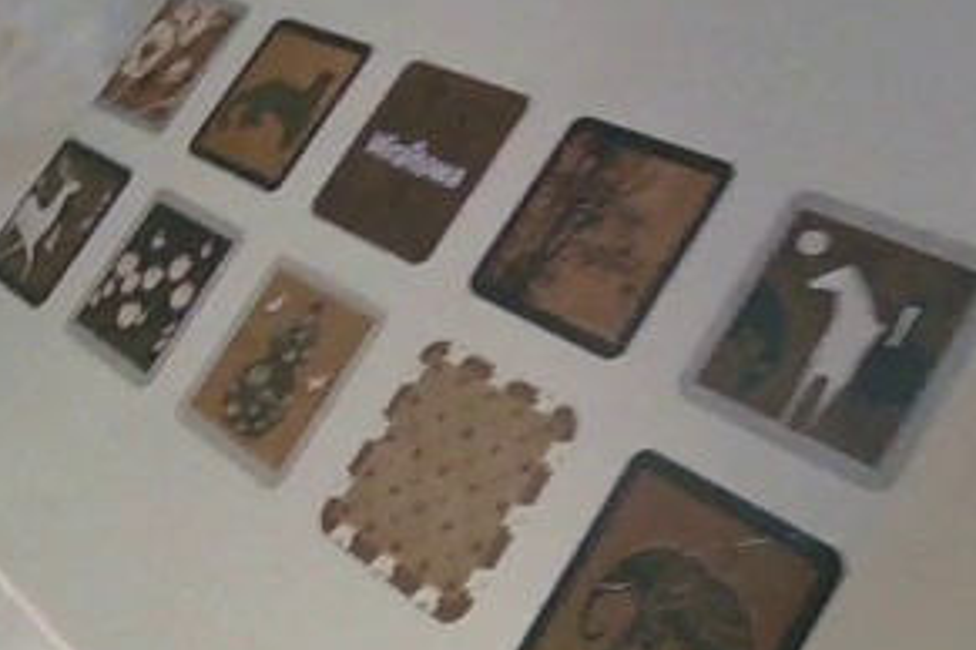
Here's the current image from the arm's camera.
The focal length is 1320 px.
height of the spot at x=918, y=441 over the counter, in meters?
Around 0.083 meters.
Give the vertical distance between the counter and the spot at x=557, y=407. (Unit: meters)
Around 0.085 meters.
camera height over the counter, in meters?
Around 0.251 meters.
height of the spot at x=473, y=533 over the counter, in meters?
Around 0.085 meters.
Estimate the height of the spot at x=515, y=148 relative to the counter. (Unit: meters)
Around 0.086 meters.
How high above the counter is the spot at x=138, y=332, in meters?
Around 0.085 meters.
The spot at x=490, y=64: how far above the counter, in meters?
Around 0.085 meters.
